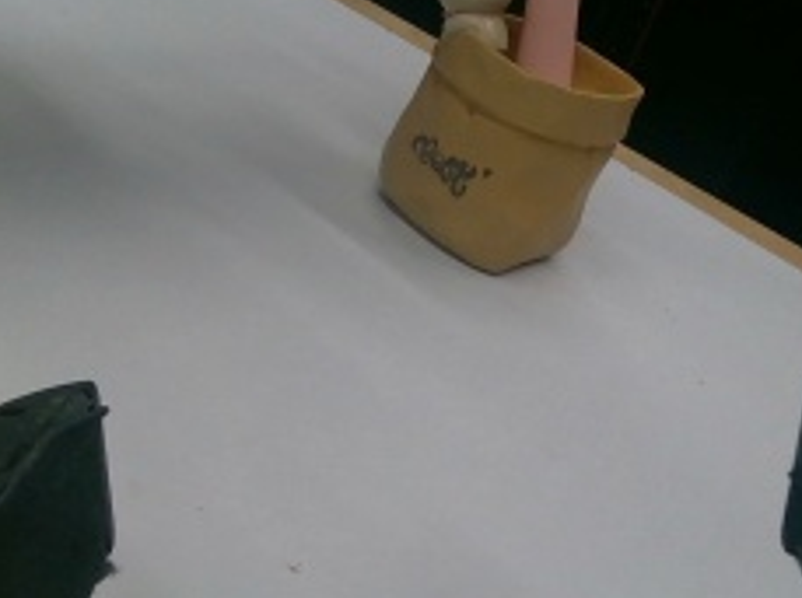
**Question:** Check whether the width of the little tan pouch is under 46mm. Reply YES or NO.
**Answer:** NO

**Question:** Can you tell how far the little tan pouch is from the camera? Answer in a sentence.
**Answer:** The camera is 270mm from the little tan pouch.

